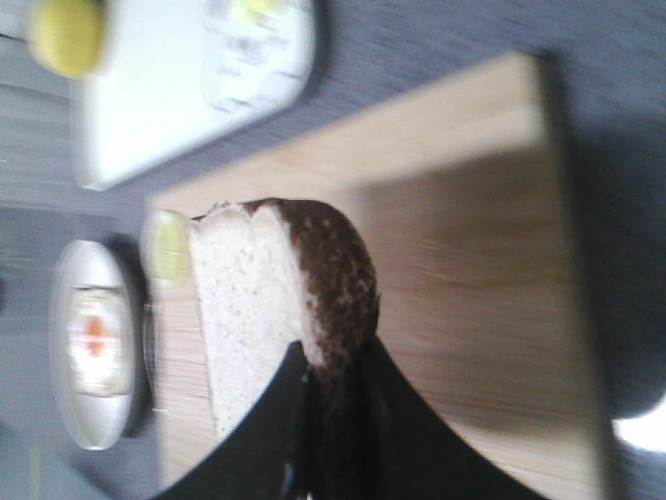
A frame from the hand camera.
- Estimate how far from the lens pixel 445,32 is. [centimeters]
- I'd estimate 24.3 centimeters.
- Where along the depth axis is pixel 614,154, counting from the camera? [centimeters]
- The camera is 18.9 centimeters from pixel 614,154.
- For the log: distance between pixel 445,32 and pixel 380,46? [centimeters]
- Estimated: 4.1 centimeters.
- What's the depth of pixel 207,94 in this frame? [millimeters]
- 394 millimeters or so.
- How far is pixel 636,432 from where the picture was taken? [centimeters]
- That's 18.0 centimeters.
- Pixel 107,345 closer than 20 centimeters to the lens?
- No.
